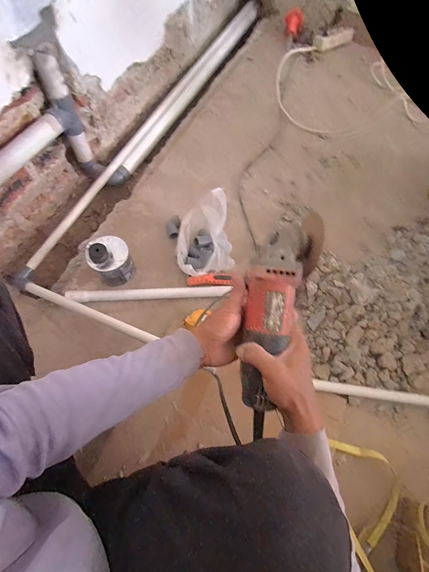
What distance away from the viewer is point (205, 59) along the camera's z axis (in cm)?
115.6

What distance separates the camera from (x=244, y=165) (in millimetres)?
896

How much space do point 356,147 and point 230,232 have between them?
0.653 m

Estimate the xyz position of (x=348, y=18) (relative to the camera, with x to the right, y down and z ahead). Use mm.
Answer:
(606, -1210, 1201)

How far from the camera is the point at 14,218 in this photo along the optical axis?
709 millimetres

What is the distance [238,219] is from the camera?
82.9cm

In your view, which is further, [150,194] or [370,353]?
[150,194]

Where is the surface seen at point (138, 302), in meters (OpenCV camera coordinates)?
(-0.196, 0.044, 0.684)

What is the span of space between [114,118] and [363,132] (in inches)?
36.45

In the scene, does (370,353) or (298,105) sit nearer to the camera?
(370,353)

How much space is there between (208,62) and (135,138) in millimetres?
593

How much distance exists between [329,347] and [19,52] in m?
0.923

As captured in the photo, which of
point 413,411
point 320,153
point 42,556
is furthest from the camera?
point 320,153

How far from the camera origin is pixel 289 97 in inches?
42.94

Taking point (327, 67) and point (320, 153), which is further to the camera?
point (327, 67)

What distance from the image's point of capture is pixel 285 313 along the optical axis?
34.1cm

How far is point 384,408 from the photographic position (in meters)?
0.611

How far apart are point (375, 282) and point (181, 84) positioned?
1.051 meters

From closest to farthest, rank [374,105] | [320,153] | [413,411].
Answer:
[413,411] < [320,153] < [374,105]

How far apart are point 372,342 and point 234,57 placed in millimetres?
1325

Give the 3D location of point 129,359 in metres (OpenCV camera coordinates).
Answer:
(-0.103, 0.089, 0.321)

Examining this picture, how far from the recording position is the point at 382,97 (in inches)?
42.28

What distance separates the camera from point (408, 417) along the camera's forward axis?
600mm
